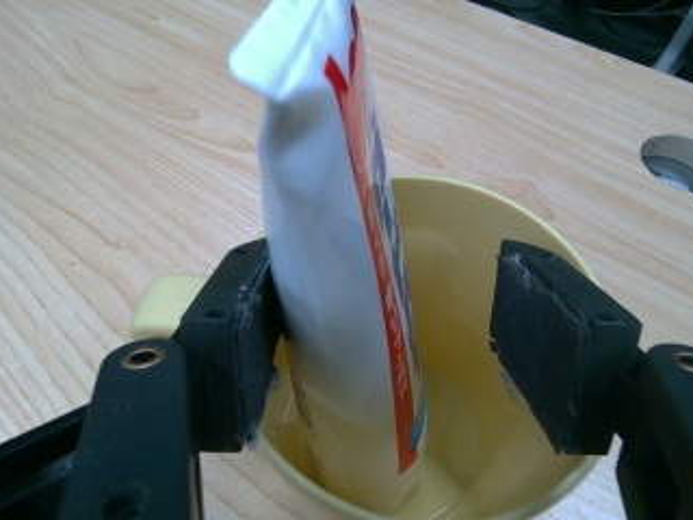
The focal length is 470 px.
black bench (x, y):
Not in frame.
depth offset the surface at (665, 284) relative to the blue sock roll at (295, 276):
Not visible.
